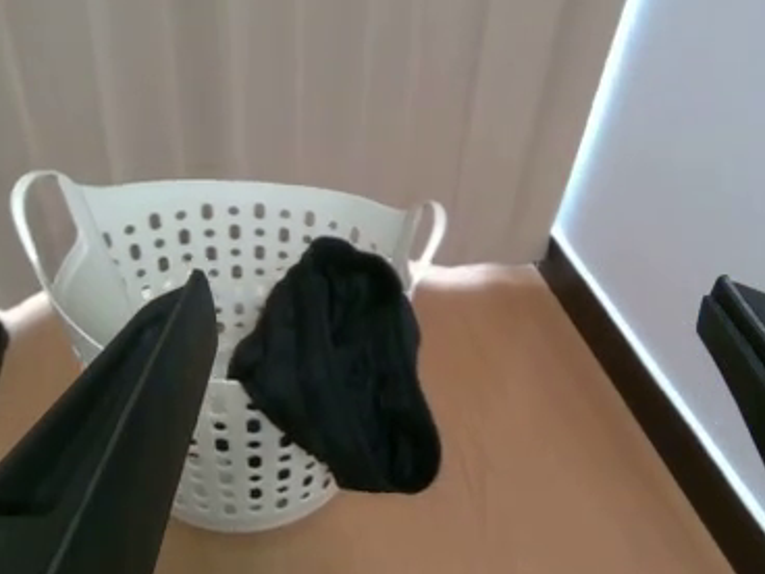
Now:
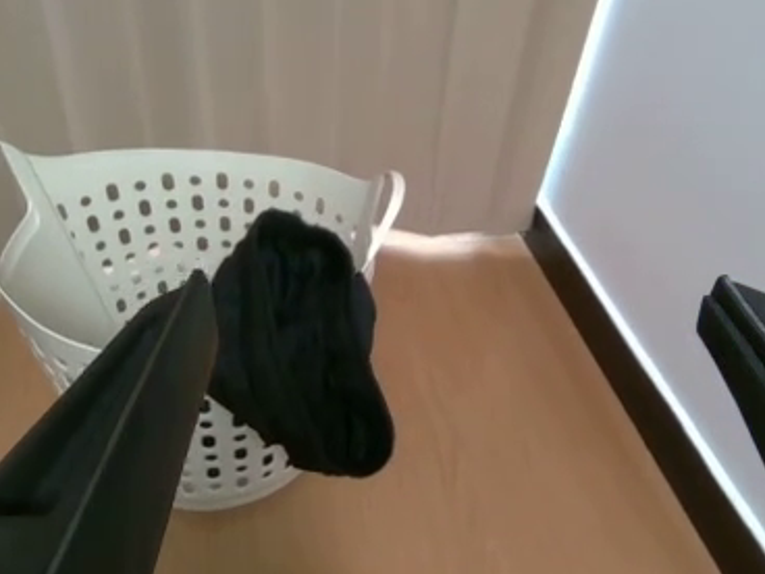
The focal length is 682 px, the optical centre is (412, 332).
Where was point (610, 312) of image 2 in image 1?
[627, 338]
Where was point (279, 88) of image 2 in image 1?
[310, 122]
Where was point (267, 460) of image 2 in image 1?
[307, 481]
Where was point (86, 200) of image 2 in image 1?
[129, 229]
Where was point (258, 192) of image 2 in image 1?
[294, 222]
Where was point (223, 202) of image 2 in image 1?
[259, 232]
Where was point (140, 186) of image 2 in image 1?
[181, 215]
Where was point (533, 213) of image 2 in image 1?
[548, 243]
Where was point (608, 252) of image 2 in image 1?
[624, 280]
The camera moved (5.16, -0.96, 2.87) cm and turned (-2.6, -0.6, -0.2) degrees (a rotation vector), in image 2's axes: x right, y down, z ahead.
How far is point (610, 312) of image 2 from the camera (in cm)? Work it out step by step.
Same point in image 1: (627, 338)
Lens distortion: small
With the camera's turn undone = (627, 338) rotated by (2.6, 0.6, 0.2) degrees = (635, 308)
Shift in x = 635 - 610 = 25 px
Pixels from centre = 635 - 412 = 223 px
Depth = (focal length × move right - pixels from centre × move ahead) / shift = (682 × 5.16 - 223 × 2.87) / 25 = (3519.12 - 640.01) / 25 = 2879.11 / 25 = 115.2 cm
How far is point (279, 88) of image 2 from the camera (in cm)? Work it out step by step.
Same point in image 1: (310, 122)
Lens distortion: small
With the camera's turn undone = (310, 122) rotated by (2.6, 0.6, 0.2) degrees = (317, 88)
Shift in x = 317 - 279 = 38 px
Pixels from centre = 317 - 412 = -95 px
Depth = (focal length × move right - pixels from centre × move ahead) / shift = (682 × 5.16 - (-95) × 2.87) / 38 = (3519.12 - (-272.65)) / 38 = 3791.77 / 38 = 99.8 cm
